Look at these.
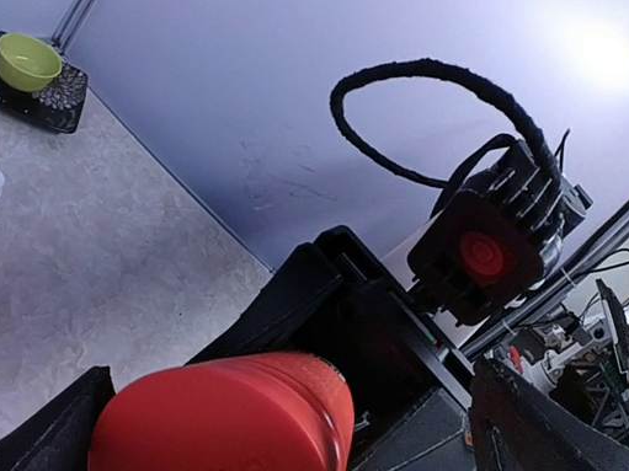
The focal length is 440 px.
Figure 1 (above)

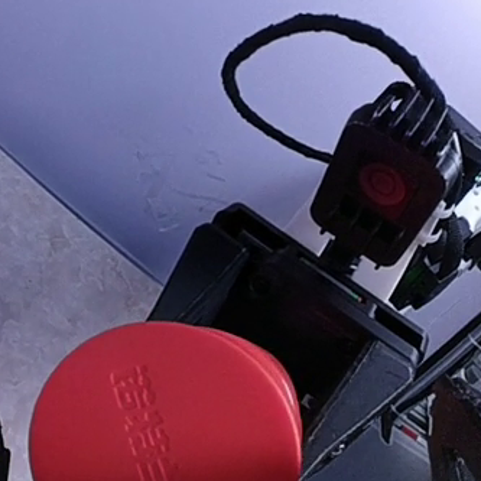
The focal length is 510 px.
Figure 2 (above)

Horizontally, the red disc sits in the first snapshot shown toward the right.
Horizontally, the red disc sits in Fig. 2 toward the left.
